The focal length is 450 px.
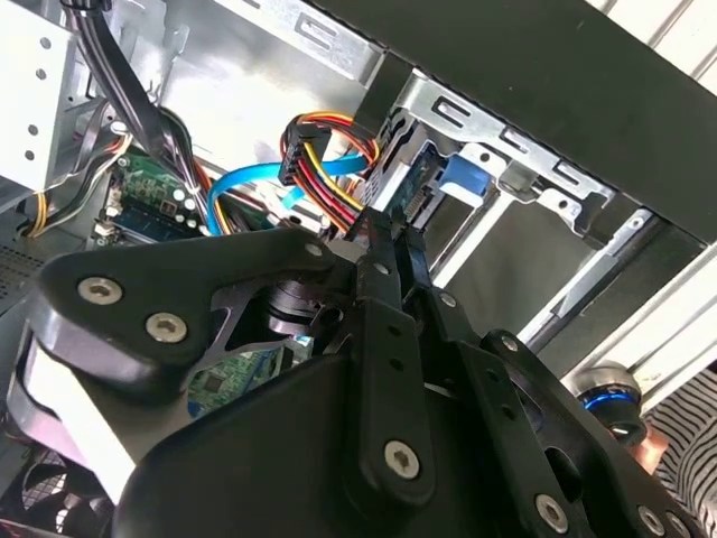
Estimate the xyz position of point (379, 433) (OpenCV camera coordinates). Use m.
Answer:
(0.003, 0.024, 0.065)

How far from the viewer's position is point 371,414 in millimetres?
68

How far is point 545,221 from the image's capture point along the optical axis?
236mm

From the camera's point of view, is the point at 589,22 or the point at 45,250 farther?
the point at 45,250

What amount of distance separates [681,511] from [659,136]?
10.5 cm

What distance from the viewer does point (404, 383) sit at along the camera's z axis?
7.8cm

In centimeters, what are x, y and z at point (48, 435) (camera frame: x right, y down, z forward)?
(-5.2, 2.9, 7.4)

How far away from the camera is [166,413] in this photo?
2.67 inches

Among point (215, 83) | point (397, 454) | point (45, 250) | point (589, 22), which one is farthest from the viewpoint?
point (45, 250)

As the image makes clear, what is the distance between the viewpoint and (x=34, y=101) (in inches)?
5.71

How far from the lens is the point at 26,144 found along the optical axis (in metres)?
0.15

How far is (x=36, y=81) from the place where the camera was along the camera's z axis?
142mm

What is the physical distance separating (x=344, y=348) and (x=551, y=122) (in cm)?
9.4

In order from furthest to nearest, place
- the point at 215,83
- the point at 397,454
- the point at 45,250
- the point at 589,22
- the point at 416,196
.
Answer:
1. the point at 45,250
2. the point at 215,83
3. the point at 416,196
4. the point at 589,22
5. the point at 397,454

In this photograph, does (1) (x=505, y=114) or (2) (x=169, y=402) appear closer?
(2) (x=169, y=402)

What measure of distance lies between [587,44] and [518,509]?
0.393 ft

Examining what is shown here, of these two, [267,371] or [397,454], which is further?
[267,371]

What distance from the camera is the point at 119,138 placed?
0.915ft

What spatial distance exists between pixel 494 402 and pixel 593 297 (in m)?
0.10

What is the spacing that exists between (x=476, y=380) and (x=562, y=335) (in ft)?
0.35

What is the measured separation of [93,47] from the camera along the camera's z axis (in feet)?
0.55

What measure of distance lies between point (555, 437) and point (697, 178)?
102mm

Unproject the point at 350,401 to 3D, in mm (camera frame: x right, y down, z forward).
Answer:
(-1, 23, 75)
